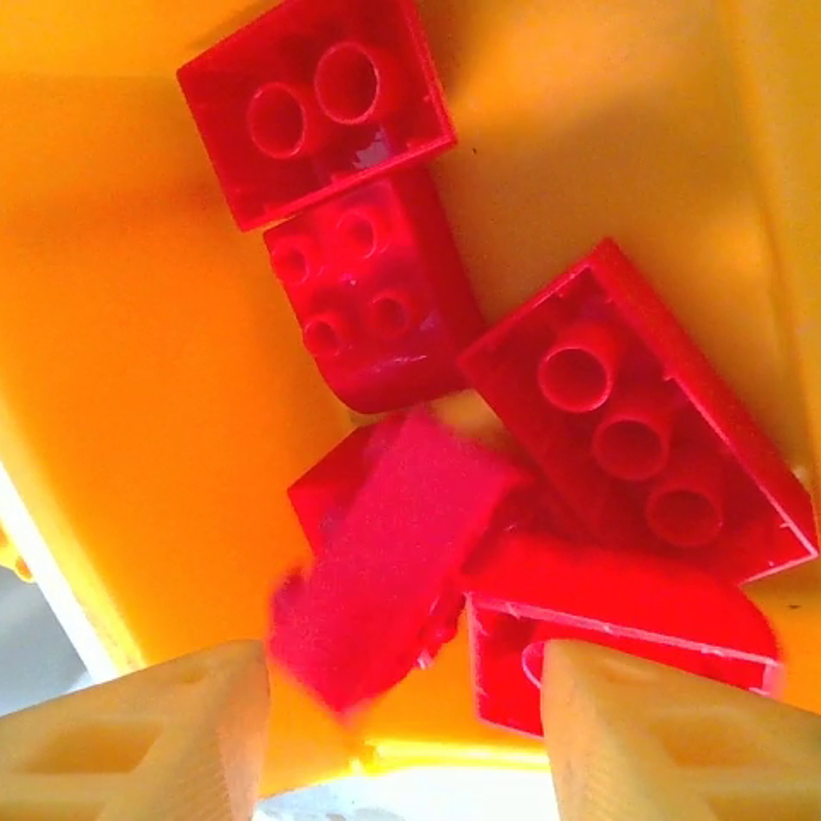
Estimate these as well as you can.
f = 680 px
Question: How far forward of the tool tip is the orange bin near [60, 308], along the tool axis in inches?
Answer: 1.5 inches from the fingertips.

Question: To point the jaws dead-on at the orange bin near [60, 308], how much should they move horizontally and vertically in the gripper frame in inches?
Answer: 2.2 inches left and 1.6 inches up, then it's aligned.

